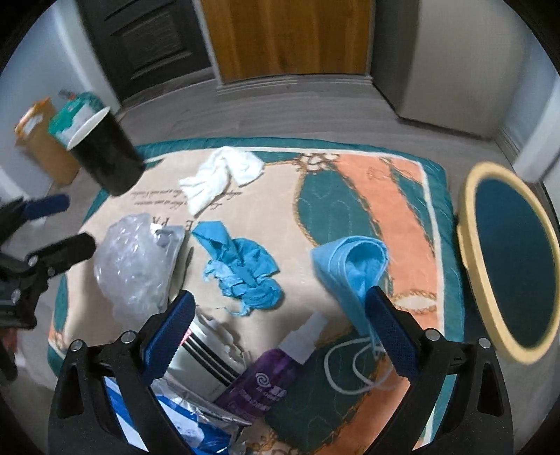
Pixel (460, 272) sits 0.15m from the camera.
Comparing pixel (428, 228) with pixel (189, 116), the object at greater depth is pixel (189, 116).
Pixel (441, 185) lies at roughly 0.19m from the camera.
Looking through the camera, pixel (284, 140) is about 0.25m away.
